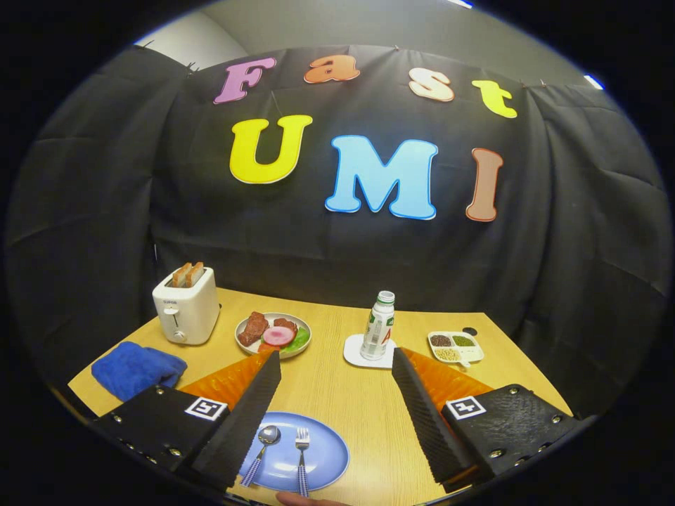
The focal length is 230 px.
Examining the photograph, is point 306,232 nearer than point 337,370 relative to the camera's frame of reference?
No

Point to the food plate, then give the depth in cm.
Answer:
(273,334), 54.7 cm

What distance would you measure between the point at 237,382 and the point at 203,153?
95.8 cm

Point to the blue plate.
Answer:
(328,457)

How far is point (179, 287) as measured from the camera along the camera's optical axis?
48.3 centimetres

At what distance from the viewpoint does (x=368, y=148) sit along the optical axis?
2.207ft

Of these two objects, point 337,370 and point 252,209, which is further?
point 252,209

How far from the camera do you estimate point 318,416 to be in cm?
31.8

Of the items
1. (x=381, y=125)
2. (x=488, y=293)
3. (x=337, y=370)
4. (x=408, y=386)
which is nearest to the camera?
(x=408, y=386)

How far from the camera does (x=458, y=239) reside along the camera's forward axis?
70.9cm

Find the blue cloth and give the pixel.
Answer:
(135, 368)

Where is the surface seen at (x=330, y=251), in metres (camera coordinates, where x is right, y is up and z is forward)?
(-0.022, 0.004, 0.768)

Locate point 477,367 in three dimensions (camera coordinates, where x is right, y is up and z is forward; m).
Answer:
(0.359, -0.332, 0.442)

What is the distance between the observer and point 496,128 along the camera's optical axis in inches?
23.05

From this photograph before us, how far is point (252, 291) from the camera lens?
84.1 centimetres

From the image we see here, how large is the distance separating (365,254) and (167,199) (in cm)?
88.2

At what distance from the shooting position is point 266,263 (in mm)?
804

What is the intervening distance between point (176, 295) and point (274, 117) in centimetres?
72.8

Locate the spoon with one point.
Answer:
[265,442]

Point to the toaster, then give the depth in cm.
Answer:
[187,310], 43.9 cm

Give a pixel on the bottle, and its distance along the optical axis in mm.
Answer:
(377, 327), 478 mm

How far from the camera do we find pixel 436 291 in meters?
0.762

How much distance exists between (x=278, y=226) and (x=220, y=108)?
65.5cm
